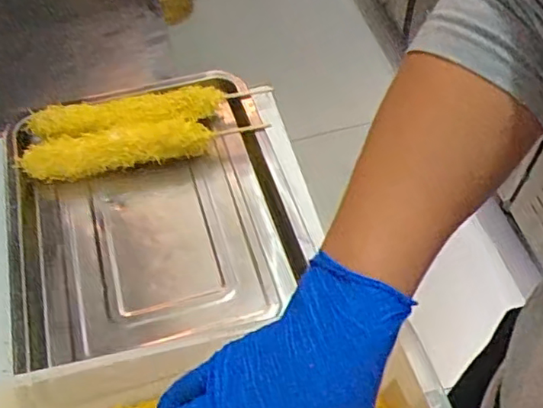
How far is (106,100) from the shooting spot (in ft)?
2.034

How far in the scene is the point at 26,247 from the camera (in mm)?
532

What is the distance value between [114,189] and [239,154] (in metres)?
0.130

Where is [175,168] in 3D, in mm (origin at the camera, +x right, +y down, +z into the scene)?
(-98, -36, 593)

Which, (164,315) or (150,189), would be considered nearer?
(164,315)

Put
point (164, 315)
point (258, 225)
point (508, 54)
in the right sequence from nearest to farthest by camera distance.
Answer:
point (508, 54), point (164, 315), point (258, 225)

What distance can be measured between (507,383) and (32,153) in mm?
458

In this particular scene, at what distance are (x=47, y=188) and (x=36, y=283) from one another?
9.6 centimetres

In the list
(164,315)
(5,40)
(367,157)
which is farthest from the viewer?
(5,40)

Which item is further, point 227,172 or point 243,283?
point 227,172

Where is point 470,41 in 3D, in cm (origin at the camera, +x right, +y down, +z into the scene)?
(10.3, -8.4, 30.2)

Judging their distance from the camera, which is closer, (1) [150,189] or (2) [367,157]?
(2) [367,157]

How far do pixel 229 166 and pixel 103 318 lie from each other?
0.195m

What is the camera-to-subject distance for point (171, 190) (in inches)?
23.43

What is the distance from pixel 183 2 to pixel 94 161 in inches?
63.88

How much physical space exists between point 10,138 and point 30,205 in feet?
0.287

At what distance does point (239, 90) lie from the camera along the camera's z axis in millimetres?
637

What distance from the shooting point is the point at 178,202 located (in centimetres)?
59.4

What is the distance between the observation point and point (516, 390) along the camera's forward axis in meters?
0.316

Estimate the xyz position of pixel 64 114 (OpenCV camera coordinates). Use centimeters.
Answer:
(-21.0, -9.1, 59.7)

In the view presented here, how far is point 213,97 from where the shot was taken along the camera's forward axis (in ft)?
2.035

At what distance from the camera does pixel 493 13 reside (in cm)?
29.7

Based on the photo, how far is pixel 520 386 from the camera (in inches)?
12.19
